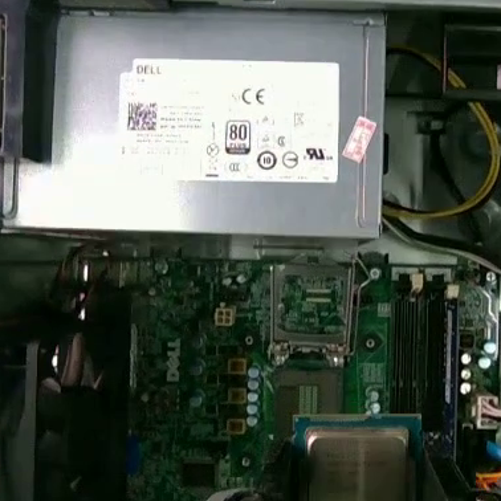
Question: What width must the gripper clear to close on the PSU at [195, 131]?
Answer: 7.8 cm

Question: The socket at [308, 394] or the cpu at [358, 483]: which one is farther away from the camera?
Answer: the socket

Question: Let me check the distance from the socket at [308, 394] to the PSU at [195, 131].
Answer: 19.3 cm

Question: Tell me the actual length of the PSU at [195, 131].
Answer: 11.4 cm

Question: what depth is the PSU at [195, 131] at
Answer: 18.4 cm

